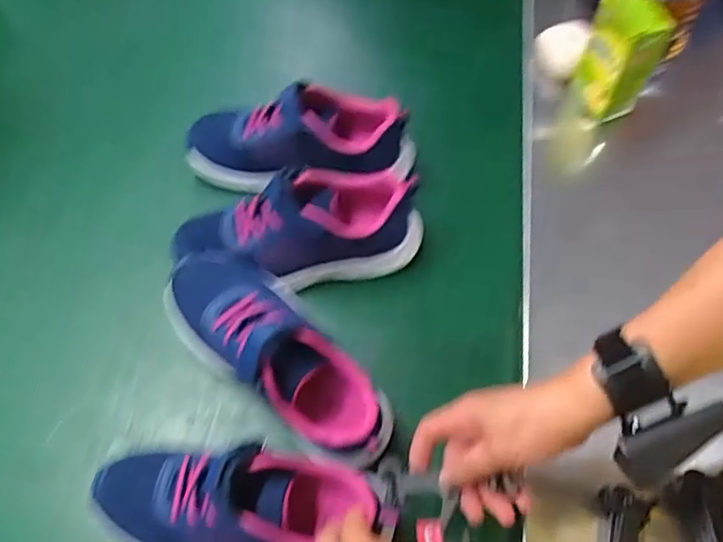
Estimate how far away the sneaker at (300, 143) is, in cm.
59.7
